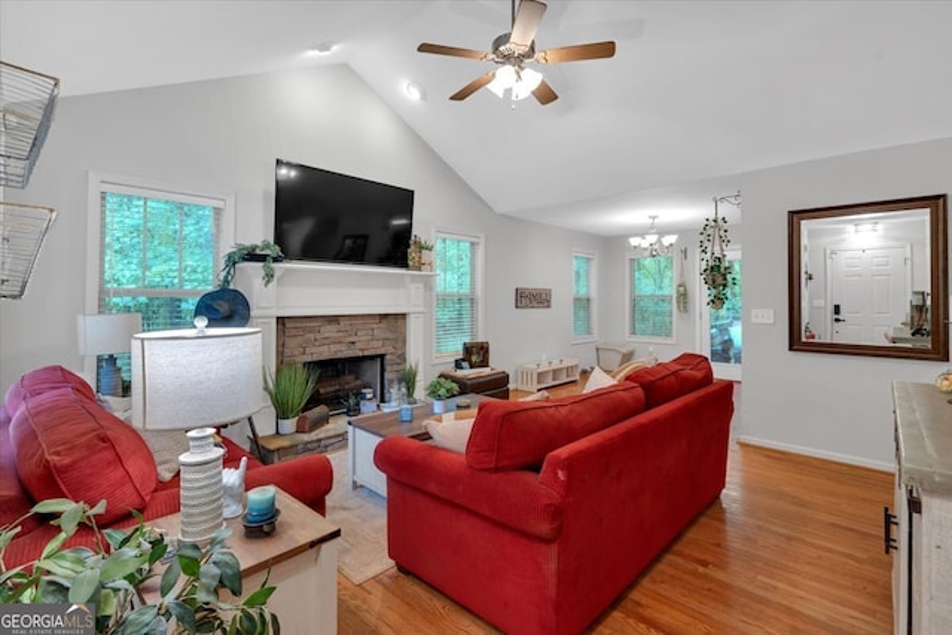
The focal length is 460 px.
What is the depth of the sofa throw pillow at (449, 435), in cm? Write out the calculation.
Opposite edges: (425, 425), (473, 425)
Actual size ~ 20.5 cm
Size in the image = 473 - 425 = 48 px
Distance = focal length * actual size / size in the image = 460 * 20.5 / 48 = 196.5 cm
